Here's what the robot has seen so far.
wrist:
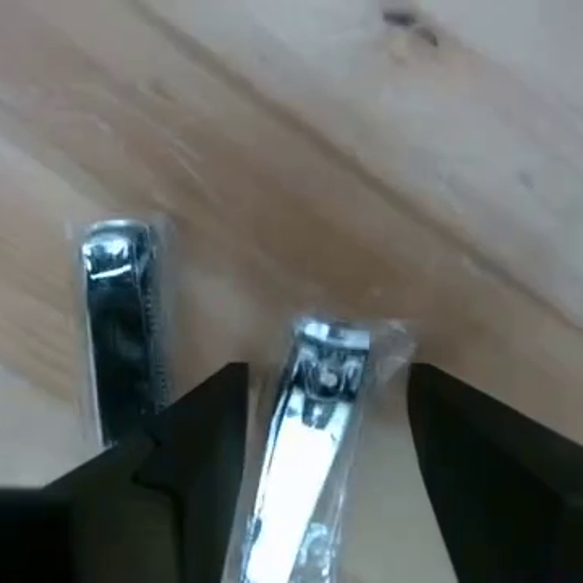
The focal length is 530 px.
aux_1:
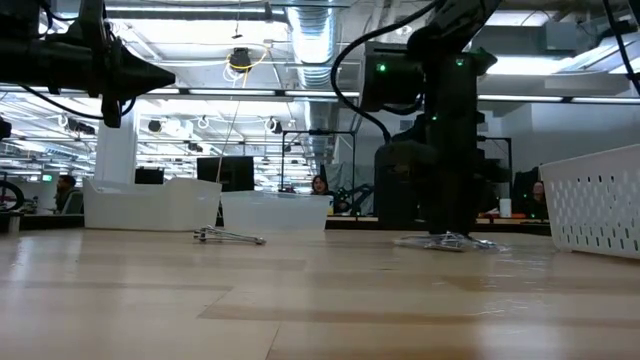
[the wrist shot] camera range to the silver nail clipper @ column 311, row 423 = 11 cm
